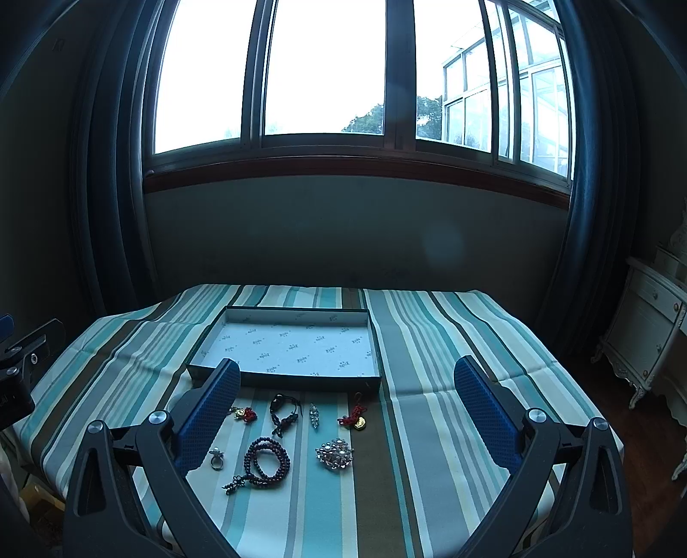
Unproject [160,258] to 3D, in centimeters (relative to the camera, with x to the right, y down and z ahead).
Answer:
(-81.1, -12.8, 93.4)

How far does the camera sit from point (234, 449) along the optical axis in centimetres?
28.0

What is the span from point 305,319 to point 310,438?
0.294m

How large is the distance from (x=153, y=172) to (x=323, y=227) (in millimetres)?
783

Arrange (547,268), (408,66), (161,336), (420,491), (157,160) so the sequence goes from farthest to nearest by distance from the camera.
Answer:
(547,268), (157,160), (408,66), (161,336), (420,491)

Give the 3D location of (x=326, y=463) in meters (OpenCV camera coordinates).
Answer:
(-0.025, 0.218, 0.273)

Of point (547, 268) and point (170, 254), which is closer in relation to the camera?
point (170, 254)

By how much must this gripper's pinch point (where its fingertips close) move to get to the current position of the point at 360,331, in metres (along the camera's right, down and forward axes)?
(0.030, 0.056, 0.421)

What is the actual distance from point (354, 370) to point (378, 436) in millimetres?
141

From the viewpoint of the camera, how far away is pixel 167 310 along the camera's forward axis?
63.5 centimetres

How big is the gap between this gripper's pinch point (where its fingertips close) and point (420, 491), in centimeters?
24.8

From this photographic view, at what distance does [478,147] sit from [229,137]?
1.082 m

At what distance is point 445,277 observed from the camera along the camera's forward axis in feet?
3.408

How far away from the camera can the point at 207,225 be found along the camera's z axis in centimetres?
89.7

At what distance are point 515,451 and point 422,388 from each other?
369mm

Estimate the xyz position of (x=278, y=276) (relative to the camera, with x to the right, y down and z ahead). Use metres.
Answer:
(-0.266, -0.043, 1.001)

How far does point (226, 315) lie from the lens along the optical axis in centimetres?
55.5

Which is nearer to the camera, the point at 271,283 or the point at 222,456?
the point at 222,456

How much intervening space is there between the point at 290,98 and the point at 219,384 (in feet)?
3.659

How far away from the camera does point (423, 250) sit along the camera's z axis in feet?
3.234

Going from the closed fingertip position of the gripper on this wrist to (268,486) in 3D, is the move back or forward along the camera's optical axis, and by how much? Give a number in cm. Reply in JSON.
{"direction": "forward", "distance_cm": 10.8}

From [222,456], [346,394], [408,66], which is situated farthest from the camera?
[408,66]

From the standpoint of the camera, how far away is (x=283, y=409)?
356 mm

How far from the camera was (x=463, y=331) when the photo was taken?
554mm

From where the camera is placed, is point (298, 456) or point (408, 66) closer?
point (298, 456)

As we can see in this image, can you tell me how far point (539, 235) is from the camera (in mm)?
973

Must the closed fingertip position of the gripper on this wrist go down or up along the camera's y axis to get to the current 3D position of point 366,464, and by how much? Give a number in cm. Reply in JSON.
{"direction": "down", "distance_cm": 18.6}
